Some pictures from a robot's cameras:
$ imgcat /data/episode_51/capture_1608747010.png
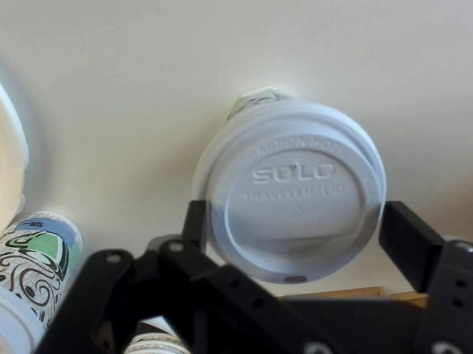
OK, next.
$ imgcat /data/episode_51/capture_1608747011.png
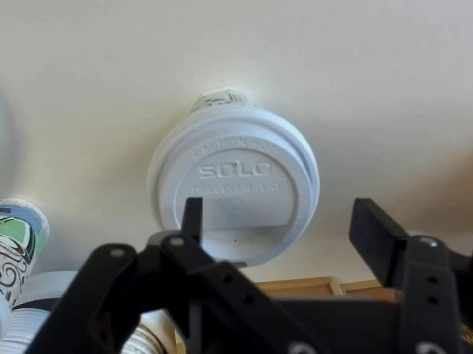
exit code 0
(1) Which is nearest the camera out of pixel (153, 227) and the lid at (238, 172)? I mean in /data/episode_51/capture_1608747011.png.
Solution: The lid at (238, 172)
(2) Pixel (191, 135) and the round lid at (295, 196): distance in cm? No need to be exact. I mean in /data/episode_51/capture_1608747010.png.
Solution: 15 cm
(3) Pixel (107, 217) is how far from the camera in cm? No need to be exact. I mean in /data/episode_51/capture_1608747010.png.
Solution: 32 cm
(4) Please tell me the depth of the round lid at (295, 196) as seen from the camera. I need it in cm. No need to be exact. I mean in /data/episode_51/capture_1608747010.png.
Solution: 16 cm
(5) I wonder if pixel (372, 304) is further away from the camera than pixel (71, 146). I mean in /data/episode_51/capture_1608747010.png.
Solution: No
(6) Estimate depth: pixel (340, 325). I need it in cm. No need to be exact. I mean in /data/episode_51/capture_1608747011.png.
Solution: 9 cm
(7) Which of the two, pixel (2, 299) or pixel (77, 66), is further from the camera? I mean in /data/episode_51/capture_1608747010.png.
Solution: Pixel (77, 66)
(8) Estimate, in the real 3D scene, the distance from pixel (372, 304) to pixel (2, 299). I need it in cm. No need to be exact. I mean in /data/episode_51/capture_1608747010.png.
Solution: 22 cm
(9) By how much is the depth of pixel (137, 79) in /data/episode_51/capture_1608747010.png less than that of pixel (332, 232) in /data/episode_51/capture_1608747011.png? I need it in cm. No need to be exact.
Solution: 9 cm
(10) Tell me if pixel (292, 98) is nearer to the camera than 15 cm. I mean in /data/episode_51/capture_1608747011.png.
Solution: No
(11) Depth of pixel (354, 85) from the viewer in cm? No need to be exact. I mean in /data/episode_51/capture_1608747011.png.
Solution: 30 cm
